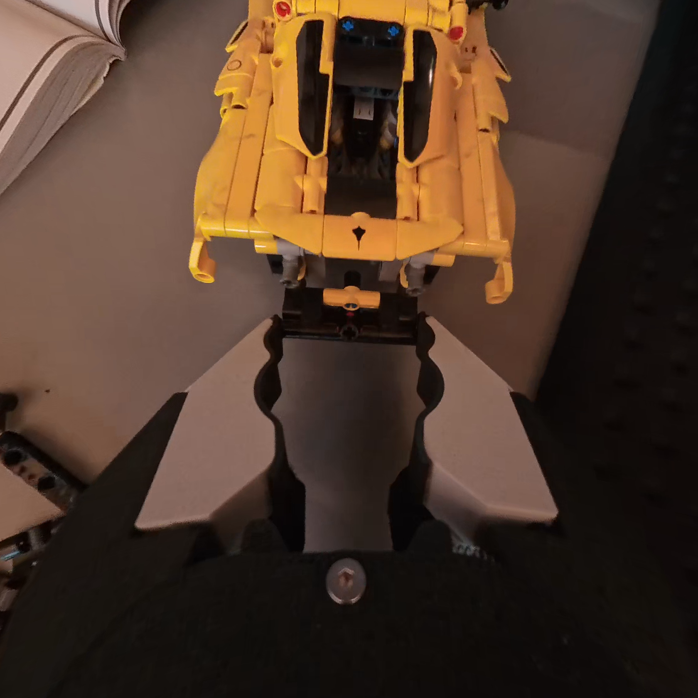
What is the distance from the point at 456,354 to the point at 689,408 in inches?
5.26

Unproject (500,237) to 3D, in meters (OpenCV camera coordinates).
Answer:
(0.053, -0.039, 0.116)

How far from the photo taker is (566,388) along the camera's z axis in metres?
0.157

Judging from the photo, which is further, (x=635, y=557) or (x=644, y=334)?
(x=644, y=334)

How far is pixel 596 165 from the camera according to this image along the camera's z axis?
211 mm

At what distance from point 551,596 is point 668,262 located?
0.664 feet

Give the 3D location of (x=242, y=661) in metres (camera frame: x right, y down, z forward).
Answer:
(-0.013, 0.039, 0.043)

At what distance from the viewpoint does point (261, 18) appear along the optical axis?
142 millimetres

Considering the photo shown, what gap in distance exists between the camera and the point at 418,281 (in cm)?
13.2

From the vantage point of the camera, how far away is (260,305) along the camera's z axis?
0.533ft

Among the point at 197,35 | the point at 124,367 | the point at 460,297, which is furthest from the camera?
the point at 197,35

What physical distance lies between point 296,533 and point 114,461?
0.088 m

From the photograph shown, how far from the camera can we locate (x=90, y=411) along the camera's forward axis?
0.465ft

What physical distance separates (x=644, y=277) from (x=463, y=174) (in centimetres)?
12.2

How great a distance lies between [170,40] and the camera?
0.643 feet

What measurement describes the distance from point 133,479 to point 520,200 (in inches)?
8.89

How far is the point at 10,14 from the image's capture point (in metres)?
0.168

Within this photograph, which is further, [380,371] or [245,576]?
[380,371]

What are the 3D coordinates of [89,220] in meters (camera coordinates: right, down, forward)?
(-0.124, -0.062, 0.163)

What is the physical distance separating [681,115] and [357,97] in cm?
22.7

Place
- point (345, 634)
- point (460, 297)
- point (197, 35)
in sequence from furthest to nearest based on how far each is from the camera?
point (197, 35)
point (460, 297)
point (345, 634)

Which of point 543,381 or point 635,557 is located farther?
point 543,381

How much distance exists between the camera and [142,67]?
189 mm
